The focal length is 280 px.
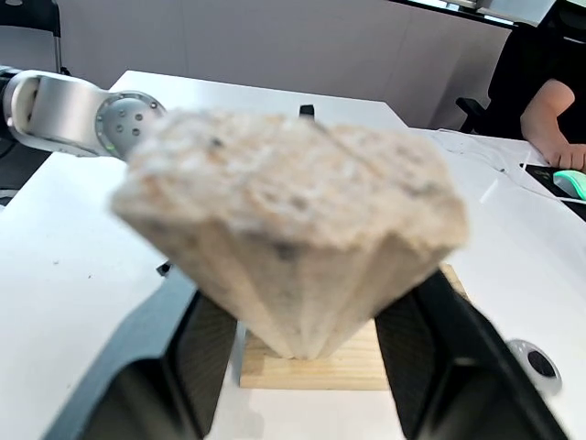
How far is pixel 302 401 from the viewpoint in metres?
0.22

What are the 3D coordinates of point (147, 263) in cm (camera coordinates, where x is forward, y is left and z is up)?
(29.1, 15.6, -3.2)

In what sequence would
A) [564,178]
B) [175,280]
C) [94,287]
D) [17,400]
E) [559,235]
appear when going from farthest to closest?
[564,178]
[559,235]
[94,287]
[17,400]
[175,280]

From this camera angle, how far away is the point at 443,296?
0.06 meters

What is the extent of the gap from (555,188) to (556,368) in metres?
0.48

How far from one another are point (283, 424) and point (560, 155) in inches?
34.05

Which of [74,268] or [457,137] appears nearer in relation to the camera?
[74,268]

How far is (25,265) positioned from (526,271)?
58.8 centimetres

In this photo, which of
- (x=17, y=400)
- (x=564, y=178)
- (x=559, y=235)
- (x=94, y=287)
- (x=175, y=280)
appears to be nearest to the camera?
(x=175, y=280)

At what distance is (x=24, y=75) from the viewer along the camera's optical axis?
222 mm

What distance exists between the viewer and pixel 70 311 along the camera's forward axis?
9.61 inches

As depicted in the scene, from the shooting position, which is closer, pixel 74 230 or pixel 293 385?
pixel 293 385

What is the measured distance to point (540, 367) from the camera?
0.898 feet

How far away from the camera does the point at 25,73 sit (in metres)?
0.22

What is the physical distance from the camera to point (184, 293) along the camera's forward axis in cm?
6.4

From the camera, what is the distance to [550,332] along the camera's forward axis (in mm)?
314

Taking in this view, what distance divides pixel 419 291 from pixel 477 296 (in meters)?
0.33

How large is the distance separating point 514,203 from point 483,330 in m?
0.59

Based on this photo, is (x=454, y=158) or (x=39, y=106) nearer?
(x=39, y=106)

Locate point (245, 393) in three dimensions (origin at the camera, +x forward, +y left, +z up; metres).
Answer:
(0.222, 0.041, -0.128)

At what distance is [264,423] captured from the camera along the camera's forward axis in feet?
0.69

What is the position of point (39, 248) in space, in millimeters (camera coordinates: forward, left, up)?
(282, 262, -16)

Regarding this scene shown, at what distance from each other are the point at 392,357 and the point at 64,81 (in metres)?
0.29
